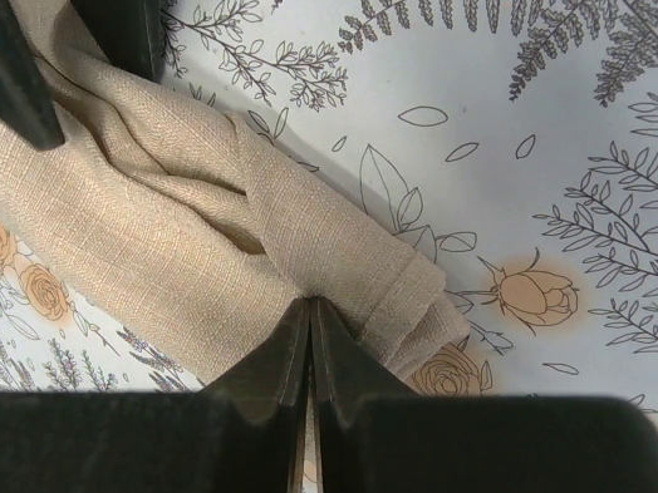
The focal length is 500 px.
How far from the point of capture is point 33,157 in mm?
145

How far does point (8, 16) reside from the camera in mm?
99

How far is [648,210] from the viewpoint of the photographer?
114 millimetres

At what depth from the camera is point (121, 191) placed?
14.2 centimetres

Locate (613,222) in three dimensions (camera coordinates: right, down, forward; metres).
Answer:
(0.068, -0.006, 0.118)

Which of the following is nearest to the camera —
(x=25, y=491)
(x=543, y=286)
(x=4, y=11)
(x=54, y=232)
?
(x=25, y=491)

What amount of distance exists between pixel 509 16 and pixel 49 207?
13.8 cm

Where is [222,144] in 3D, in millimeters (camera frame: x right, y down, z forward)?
(-29, -28, 136)

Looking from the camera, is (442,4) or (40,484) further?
(442,4)

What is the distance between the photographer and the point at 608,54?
0.108 meters

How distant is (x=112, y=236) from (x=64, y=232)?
1.6cm

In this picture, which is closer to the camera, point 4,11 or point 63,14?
point 4,11

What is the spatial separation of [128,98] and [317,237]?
6.6 centimetres

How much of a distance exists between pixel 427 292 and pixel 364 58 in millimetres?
63

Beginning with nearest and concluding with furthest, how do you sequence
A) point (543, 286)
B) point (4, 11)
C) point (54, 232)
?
1. point (4, 11)
2. point (543, 286)
3. point (54, 232)

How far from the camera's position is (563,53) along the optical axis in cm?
11.1

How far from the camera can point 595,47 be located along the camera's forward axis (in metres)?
0.108

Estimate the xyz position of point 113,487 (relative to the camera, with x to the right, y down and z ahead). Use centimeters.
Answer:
(-1.3, 1.5, 3.0)

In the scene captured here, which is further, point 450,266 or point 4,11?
point 450,266

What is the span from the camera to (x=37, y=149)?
130 millimetres

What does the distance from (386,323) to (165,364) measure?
110mm

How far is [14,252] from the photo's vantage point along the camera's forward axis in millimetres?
213

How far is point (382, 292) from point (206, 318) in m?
0.057
